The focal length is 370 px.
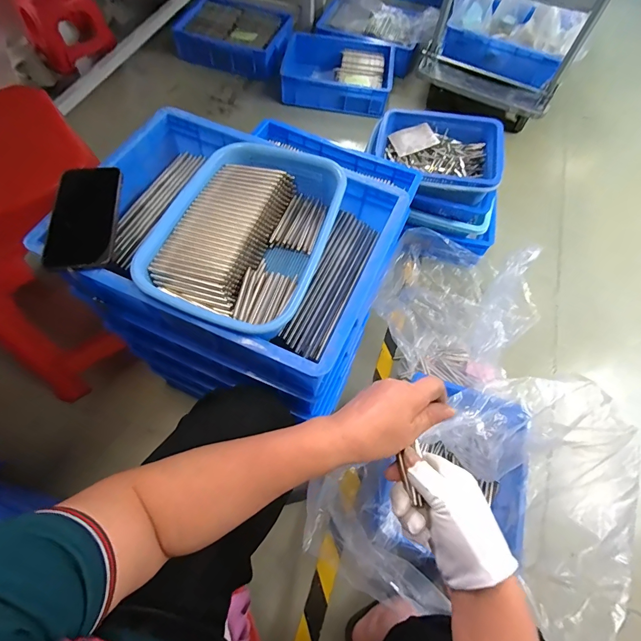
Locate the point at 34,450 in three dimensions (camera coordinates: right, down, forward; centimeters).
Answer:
(-59.9, 27.3, 75.3)

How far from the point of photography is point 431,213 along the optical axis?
3.204 ft

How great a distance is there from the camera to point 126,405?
0.841 meters

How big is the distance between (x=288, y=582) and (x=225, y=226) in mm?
671

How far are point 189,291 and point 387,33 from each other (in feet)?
5.205

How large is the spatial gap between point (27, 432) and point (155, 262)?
0.605 metres

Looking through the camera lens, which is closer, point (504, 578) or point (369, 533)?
point (504, 578)

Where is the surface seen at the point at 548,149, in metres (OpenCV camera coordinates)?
(0.858, -0.641, 1.418)

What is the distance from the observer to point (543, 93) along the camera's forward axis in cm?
121.7

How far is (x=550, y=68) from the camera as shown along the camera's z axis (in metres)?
1.218

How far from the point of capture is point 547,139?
4.668ft

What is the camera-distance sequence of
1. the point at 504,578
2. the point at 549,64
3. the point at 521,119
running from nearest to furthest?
the point at 504,578 < the point at 549,64 < the point at 521,119

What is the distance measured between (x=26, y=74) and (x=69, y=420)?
4.352ft

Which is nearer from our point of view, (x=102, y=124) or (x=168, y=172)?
(x=168, y=172)

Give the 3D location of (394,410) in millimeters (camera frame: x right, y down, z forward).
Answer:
(70, 85, 346)

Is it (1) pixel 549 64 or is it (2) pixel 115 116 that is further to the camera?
(2) pixel 115 116

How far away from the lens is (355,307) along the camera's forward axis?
437mm

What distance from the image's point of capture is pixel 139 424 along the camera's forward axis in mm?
843

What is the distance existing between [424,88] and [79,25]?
138.9cm

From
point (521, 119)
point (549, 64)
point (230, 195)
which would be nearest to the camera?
point (230, 195)

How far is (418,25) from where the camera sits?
1.484 metres

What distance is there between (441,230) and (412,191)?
24.0 cm

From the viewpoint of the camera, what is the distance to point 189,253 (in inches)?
18.44
